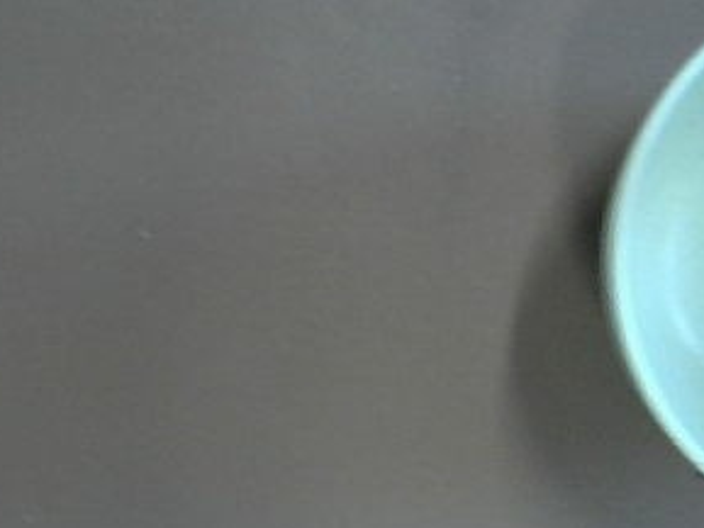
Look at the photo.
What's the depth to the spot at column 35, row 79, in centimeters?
30.9 centimeters
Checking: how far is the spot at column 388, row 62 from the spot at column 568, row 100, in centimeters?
5.1 centimeters
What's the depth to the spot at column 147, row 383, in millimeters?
310 millimeters
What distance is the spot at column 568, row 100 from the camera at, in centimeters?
32.0 centimeters
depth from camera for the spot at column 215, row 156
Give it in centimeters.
31.3 centimeters
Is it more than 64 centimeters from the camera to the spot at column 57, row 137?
nope
